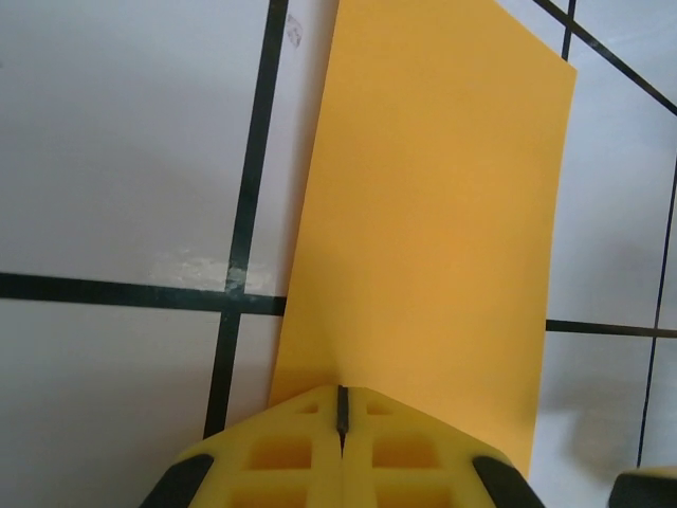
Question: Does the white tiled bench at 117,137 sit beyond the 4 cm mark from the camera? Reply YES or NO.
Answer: YES

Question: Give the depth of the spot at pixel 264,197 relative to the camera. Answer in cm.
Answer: 8.4 cm

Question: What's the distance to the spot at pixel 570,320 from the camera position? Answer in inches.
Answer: 5.9 in

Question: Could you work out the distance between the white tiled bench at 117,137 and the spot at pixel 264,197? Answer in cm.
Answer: 2.8 cm

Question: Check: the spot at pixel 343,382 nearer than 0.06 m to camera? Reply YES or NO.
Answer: NO

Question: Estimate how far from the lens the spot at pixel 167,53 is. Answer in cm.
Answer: 7.2 cm

